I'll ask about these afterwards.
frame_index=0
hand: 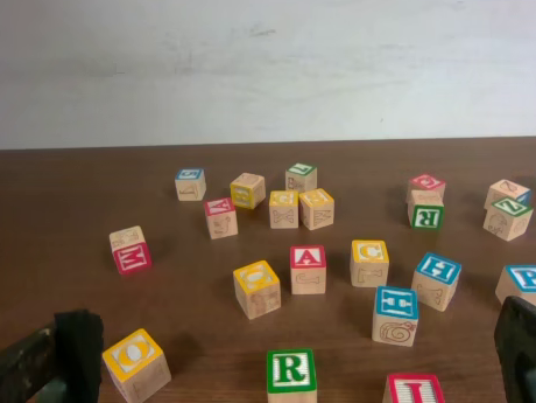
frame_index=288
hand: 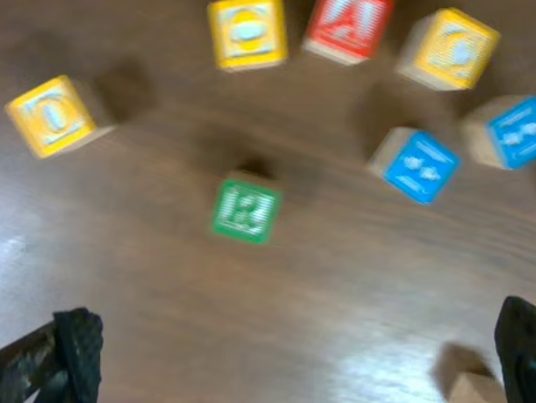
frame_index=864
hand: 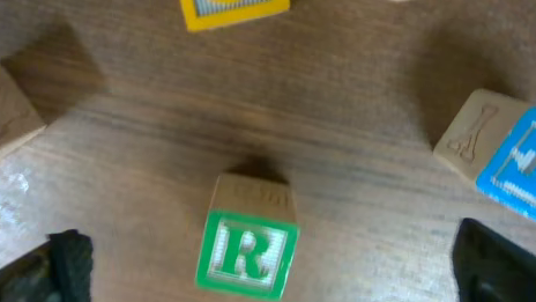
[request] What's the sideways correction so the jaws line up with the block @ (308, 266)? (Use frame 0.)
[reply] right: 18 mm
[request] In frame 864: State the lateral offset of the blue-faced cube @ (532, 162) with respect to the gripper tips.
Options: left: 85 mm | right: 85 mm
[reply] right: 85 mm
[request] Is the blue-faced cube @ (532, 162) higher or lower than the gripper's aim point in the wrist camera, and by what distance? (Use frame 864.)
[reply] up: 9 mm
